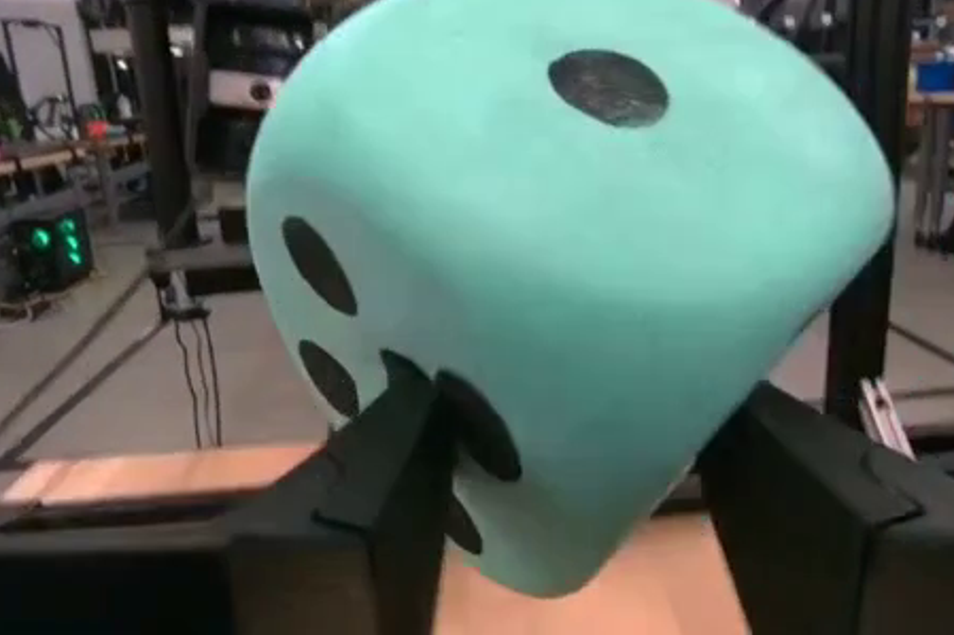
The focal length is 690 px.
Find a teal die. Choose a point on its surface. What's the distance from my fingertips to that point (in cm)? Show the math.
Where the fingertips would meet: pixel (566, 381), depth ≈ 11.0 cm
Teal die: pixel (570, 192), depth ≈ 7.9 cm
Ahead = object depth - fingertip depth = 7.9 - 11.0 = -3.1 cm
Right of the fingertips ≈ -0.2 cm
Down from the fingertips ≈ -2.7 cm
Distance = sqrt(ahead^2 + right^2 + down^2) = sqrt((-3.1)^2 + (-0.2)^2 + (-2.7)^2) = 4.1 cm
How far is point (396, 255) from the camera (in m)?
0.082
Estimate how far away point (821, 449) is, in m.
0.073
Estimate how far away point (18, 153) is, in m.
4.321
